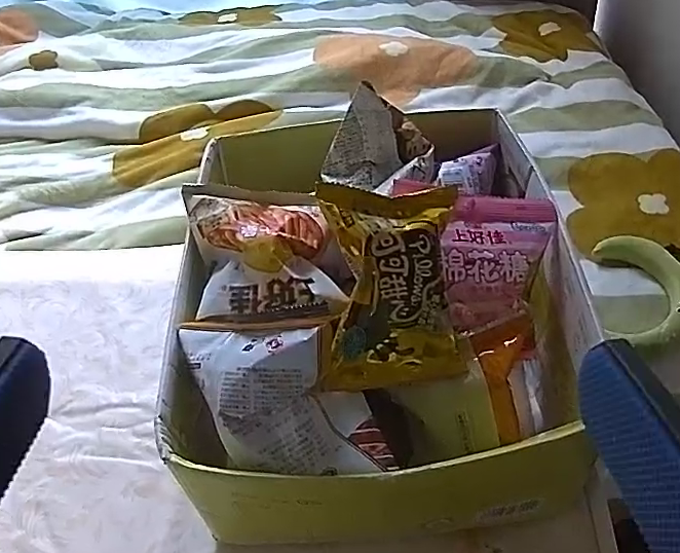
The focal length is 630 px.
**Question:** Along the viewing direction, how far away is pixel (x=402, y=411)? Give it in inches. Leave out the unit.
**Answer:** 14.7

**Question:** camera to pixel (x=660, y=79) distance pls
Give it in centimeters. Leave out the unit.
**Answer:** 120.2

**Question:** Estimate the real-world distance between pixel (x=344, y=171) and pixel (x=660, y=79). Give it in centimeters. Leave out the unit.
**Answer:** 108.5

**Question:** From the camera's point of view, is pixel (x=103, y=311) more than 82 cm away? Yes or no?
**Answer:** no

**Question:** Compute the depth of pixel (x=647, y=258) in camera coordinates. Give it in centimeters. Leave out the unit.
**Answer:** 78.3

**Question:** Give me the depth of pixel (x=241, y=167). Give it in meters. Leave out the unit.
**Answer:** 0.536

